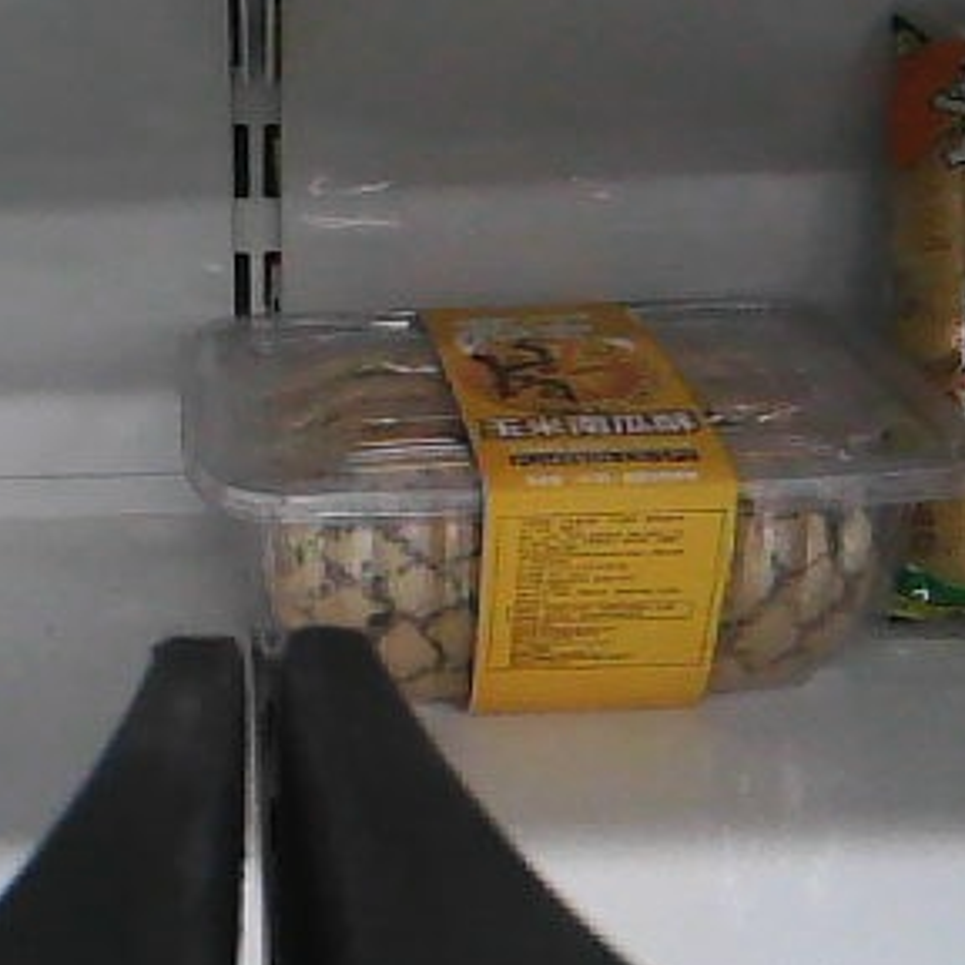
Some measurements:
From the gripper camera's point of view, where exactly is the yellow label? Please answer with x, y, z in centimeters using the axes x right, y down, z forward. (10.0, 3.3, 48.7)
